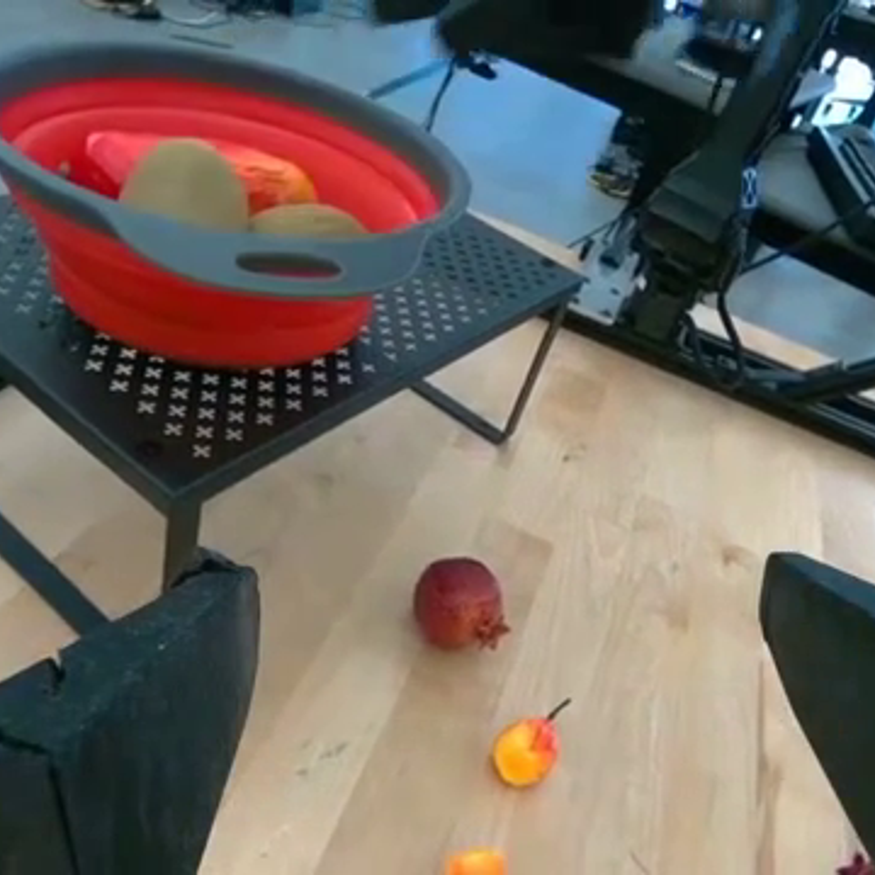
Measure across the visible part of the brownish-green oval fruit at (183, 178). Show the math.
Real size ≈ 4.3 cm
Edges: (135, 165), (247, 197)
Size in the image = √((247 - 135)² + (197 - 165)²) = 116 px
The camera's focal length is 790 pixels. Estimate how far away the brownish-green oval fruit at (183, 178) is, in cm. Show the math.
Depth = focal length · real size / size in the image = 790 · 4.3 / 116 = 29.3 cm
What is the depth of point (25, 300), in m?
0.33
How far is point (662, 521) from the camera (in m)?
0.55
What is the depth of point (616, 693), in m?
0.42
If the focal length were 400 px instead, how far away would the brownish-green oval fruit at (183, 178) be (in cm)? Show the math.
Depth = focal length · real size / size in the image = 400 · 4.3 / 116 = 14.8 cm
